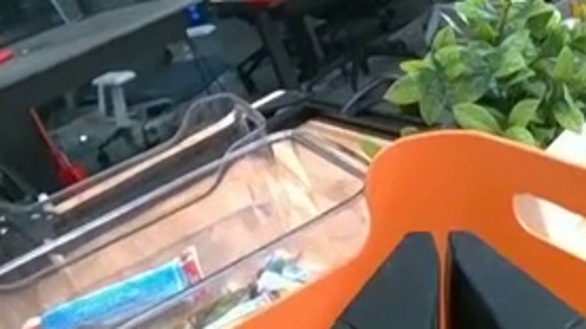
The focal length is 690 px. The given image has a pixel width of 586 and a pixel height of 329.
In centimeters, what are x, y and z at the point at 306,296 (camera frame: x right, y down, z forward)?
(0.8, 6.8, 36.2)

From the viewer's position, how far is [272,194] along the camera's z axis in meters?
0.627

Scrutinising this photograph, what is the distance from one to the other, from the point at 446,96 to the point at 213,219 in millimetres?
307

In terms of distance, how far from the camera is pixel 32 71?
1.125 metres

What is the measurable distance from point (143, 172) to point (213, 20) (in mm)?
2017

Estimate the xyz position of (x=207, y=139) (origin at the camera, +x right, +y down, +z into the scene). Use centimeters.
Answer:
(-9.3, -2.9, 78.4)

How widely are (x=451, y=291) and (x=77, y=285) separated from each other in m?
0.565

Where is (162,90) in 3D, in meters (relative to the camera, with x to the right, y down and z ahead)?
(-0.499, -0.291, 2.747)

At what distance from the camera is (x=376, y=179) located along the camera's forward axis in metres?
0.348

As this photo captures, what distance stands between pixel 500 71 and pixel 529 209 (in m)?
0.090

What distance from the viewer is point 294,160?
677 mm

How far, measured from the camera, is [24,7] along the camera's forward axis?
2.654 meters

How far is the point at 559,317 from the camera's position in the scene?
0.236ft

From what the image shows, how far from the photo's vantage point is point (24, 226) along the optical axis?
68.7 centimetres

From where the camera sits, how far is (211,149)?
0.788m

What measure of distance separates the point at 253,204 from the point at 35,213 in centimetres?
23.3

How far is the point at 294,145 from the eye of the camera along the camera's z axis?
2.276 feet
